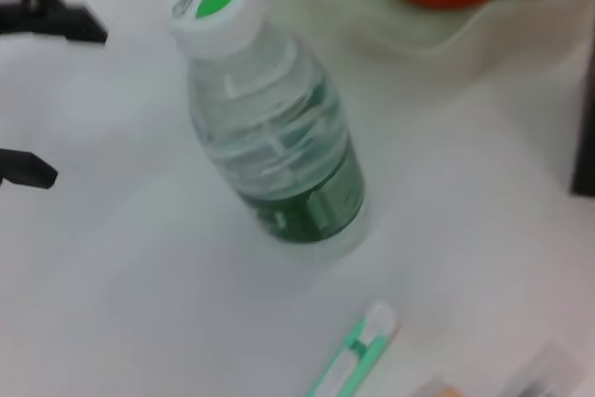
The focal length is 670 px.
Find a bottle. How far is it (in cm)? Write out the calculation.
Position in the image: (270, 135)
Opposite edges: (204, 150), (319, 63)
Apparent span = sqrt((319 - 204)^2 + (150 - 63)^2) = 144 px
Physical span ≈ 5.6 cm
Depth = focal length * physical span / apparent span = 670 * 5.6 / 144 = 26.1 cm
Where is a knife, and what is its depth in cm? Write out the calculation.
Position in the image: (342, 369)
Opposite edges: (335, 357), (365, 378)
Apparent span = sqrt((365 - 335)^2 + (378 - 357)^2) = 37 px
Physical span ≈ 1.6 cm
Depth = focal length * physical span / apparent span = 670 * 1.6 / 37 = 29.0 cm
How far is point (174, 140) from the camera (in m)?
0.405
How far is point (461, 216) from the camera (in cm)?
33.2
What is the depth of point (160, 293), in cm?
35.6
